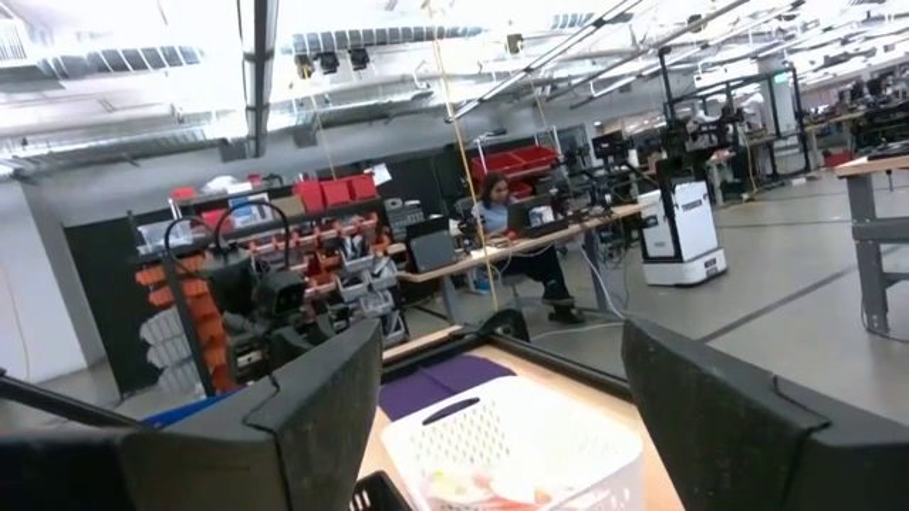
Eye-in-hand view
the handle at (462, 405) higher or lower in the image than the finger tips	Lower.
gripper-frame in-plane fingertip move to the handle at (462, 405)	Left: 0.6cm; down: 23.7cm.
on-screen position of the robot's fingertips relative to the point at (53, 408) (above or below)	Above.
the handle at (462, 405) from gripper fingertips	36.1cm.
